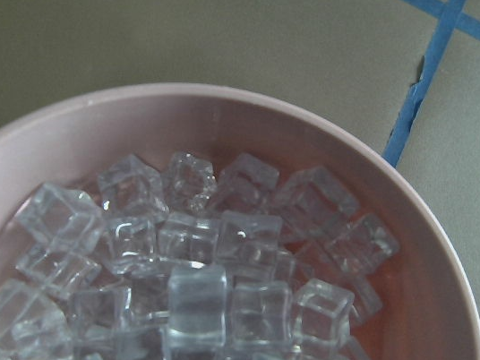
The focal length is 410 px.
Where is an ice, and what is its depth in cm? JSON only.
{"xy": [62, 218], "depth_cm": 16.3}
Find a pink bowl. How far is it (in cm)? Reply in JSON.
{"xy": [424, 340], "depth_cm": 16.3}
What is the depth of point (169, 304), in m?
0.149
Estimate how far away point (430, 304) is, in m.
0.155
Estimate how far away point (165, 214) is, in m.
0.177
